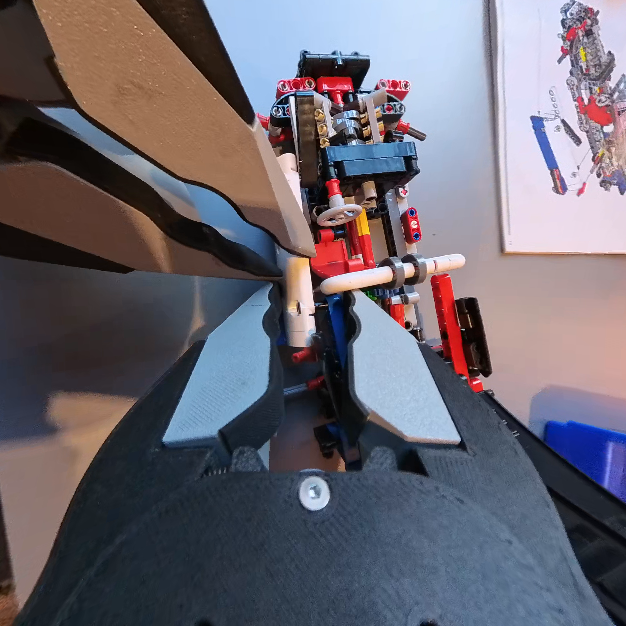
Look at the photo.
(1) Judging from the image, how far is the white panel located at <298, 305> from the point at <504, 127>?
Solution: 9.3in.
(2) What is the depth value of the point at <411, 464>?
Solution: 2.5in.
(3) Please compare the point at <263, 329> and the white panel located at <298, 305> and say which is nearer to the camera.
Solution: The point at <263, 329>.
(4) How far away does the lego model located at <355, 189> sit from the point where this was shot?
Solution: 5.8in.
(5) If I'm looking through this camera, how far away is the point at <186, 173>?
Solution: 3.0in.
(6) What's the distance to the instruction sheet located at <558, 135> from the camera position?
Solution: 8.9in.
